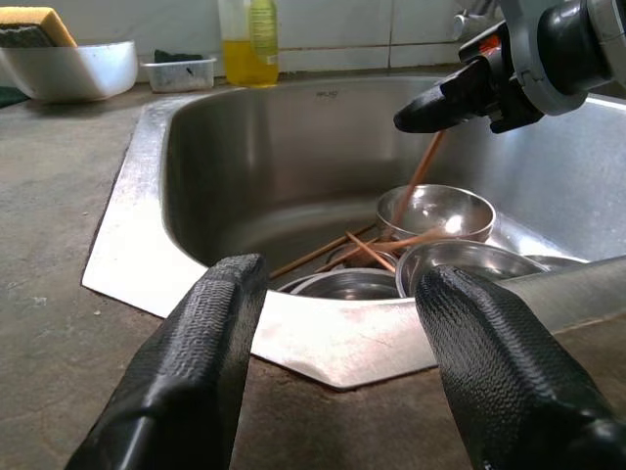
Say whether point (307, 269) is located less than 120 cm from the camera that shot this. True or false? Answer: true
Point to a small steel bowl, then give the depth in cm. Answer: (434, 211), 55.2 cm
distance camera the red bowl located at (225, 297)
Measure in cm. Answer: not visible
